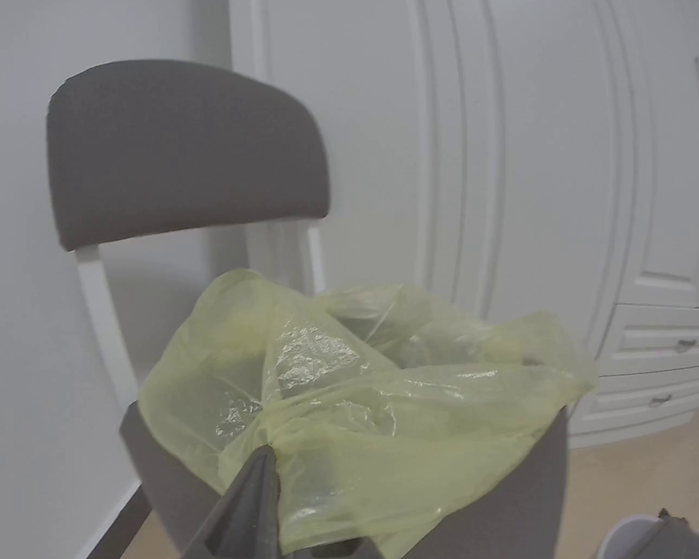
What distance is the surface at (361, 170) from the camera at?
Close to 477 millimeters.
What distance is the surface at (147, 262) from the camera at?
Close to 483 millimeters.
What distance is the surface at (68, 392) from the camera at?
Close to 274 millimeters.
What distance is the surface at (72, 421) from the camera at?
Close to 271 millimeters.
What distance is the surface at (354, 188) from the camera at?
Close to 487 millimeters.
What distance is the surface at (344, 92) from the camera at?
Close to 439 millimeters.
